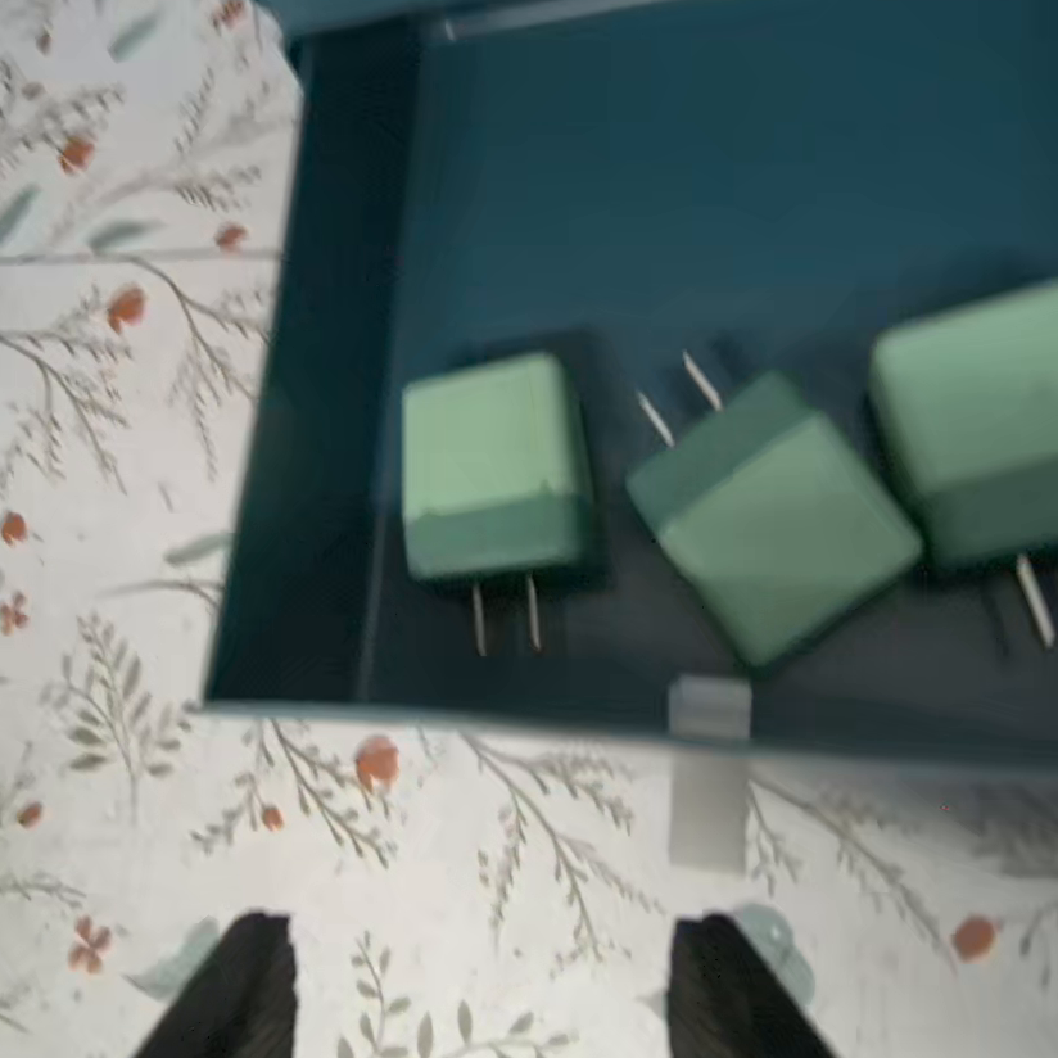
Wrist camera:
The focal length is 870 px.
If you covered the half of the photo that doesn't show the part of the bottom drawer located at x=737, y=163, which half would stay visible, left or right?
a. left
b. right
b
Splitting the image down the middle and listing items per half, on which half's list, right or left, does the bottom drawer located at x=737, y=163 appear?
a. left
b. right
b
